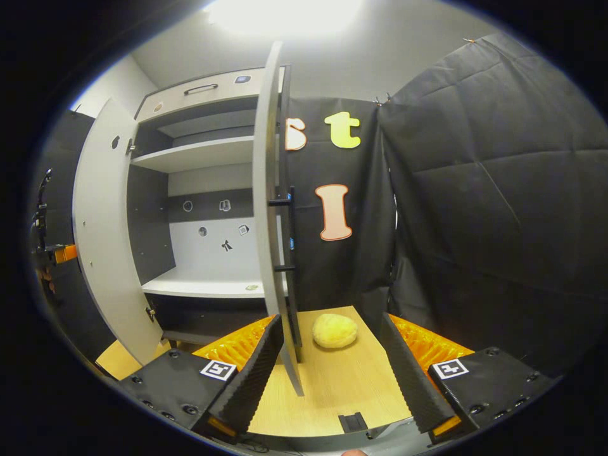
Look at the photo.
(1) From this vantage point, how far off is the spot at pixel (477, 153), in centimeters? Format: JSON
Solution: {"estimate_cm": 40.3}
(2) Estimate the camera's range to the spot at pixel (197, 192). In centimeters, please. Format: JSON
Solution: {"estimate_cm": 67.8}
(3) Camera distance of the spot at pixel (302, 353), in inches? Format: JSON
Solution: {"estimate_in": 23.5}
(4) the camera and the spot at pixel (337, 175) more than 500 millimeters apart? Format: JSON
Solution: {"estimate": true}
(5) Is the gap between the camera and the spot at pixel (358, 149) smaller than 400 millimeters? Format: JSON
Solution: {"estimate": false}
